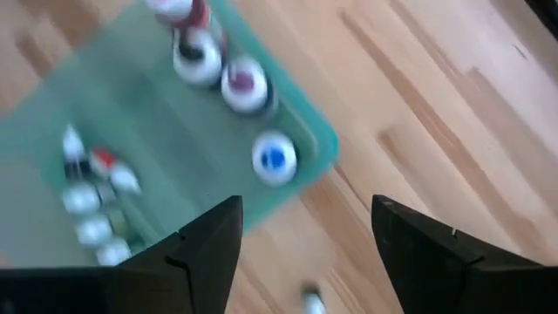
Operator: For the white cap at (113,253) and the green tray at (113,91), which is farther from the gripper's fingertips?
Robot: the green tray
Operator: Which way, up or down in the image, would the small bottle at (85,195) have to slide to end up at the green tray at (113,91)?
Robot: up
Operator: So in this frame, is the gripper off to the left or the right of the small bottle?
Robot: right
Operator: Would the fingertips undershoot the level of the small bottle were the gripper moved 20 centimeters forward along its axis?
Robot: no
